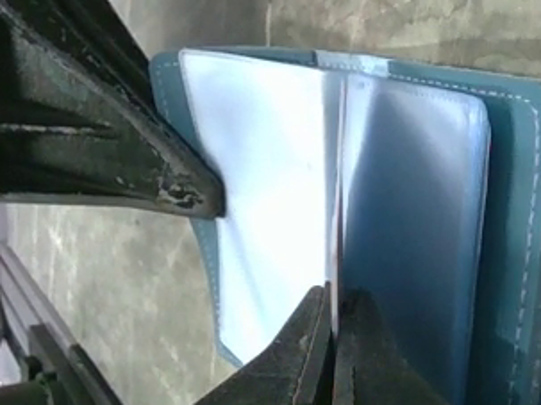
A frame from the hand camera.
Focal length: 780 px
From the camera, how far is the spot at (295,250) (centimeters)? Somewhere near 19.0 cm.
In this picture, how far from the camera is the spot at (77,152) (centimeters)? Looks like 23.9 cm.
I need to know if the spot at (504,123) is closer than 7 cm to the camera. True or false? false
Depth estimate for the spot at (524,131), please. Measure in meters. Somewhere near 0.110 m.
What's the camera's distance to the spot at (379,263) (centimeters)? 14.7 cm from the camera.
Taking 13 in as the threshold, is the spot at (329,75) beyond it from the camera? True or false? false
